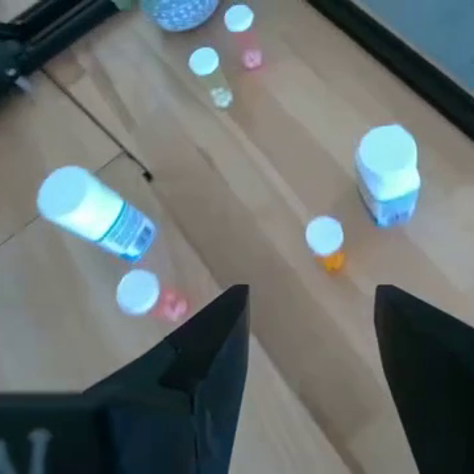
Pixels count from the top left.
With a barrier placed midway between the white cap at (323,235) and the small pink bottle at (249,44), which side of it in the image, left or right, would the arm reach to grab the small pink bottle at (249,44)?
left
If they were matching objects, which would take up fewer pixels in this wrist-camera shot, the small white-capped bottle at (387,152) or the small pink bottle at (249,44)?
the small pink bottle
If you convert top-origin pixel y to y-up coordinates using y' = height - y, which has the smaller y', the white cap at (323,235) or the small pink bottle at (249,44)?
the white cap
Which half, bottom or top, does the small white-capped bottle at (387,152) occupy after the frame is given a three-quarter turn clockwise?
top
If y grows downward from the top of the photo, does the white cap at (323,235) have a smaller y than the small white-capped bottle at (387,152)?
no
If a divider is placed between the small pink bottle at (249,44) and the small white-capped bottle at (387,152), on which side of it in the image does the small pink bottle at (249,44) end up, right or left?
left
